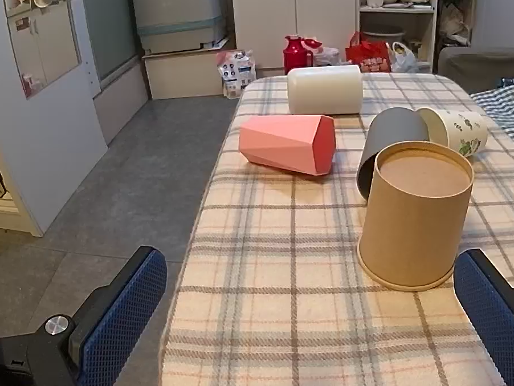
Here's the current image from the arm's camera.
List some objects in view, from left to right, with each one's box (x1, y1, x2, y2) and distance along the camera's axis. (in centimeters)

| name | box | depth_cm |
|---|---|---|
| white cylinder container | [287, 65, 363, 115] | 47.4 |
| red bag | [345, 31, 391, 72] | 184.0 |
| brown cardboard cup | [358, 141, 474, 291] | 21.5 |
| white patterned paper cup | [417, 107, 489, 157] | 35.9 |

